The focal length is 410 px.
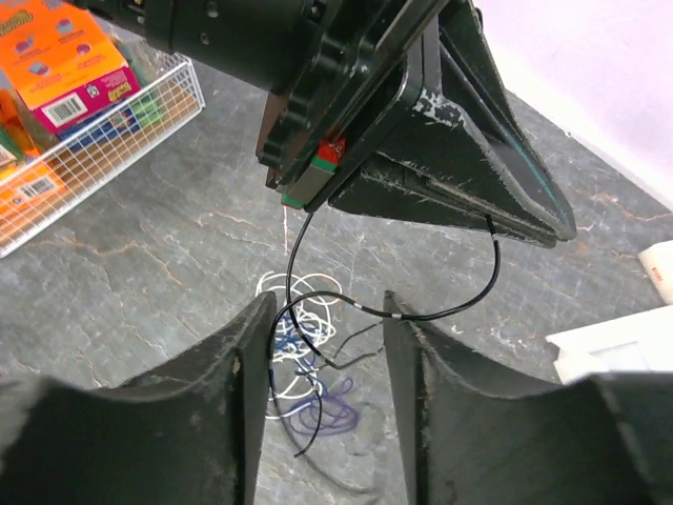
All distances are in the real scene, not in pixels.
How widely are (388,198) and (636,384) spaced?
93mm

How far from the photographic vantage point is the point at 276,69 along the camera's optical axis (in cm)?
11.2

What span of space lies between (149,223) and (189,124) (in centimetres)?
14.9

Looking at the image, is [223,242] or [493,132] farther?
[223,242]

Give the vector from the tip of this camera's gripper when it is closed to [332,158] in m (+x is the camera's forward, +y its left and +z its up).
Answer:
(-0.039, -0.002, 0.044)

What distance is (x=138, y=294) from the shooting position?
1.433ft

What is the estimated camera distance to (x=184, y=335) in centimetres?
42.2

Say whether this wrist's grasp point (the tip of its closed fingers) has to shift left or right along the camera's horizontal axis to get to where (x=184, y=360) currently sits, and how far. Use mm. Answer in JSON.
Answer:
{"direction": "left", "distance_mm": 30}

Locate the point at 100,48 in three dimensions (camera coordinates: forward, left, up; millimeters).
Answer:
(423, 244, 212)

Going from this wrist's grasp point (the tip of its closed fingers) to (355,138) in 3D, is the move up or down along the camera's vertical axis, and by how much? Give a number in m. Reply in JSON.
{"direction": "up", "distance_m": 0.047}

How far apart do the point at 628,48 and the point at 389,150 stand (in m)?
0.546

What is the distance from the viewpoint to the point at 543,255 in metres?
0.485

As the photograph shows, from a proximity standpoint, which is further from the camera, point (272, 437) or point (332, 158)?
point (272, 437)

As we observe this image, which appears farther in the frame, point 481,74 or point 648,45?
point 648,45

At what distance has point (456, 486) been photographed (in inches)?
2.82

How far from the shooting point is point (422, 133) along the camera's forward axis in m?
0.097

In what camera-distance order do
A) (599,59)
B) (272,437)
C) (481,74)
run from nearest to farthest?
(481,74) → (272,437) → (599,59)

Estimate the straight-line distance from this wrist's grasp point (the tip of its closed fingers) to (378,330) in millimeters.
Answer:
298

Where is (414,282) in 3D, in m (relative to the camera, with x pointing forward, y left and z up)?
(0.461, -0.090, -0.033)

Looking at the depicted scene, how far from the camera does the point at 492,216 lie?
12.6 cm

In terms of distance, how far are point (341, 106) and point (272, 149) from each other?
3.7 cm

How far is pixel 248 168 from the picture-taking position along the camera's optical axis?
511 mm

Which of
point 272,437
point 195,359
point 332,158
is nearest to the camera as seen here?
point 195,359

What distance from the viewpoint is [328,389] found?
0.408 m

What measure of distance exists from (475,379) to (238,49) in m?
0.098

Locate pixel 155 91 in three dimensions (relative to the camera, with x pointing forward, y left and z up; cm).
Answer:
(47.5, 20.9, 18.9)

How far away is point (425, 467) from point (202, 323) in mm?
375
